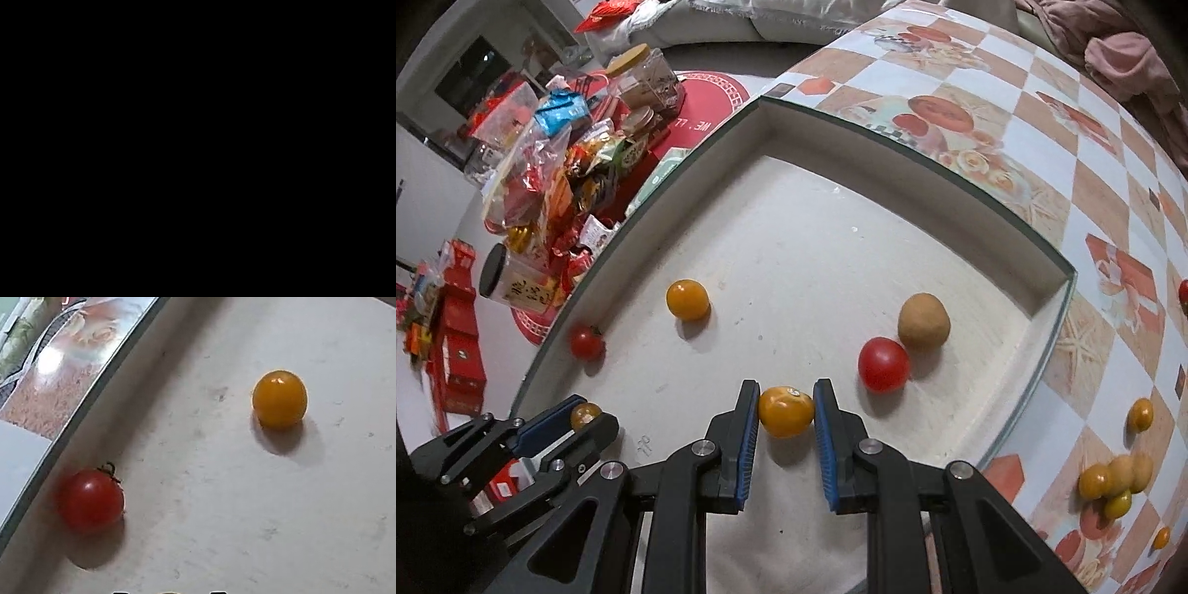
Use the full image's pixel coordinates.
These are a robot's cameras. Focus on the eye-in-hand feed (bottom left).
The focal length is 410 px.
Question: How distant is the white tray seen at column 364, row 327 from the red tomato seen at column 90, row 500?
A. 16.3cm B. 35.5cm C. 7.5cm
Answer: A.

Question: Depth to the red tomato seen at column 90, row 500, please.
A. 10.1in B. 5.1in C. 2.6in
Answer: B.

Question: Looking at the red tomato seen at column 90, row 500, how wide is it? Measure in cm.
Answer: 2.3cm

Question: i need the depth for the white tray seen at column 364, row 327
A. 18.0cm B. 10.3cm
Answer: A.

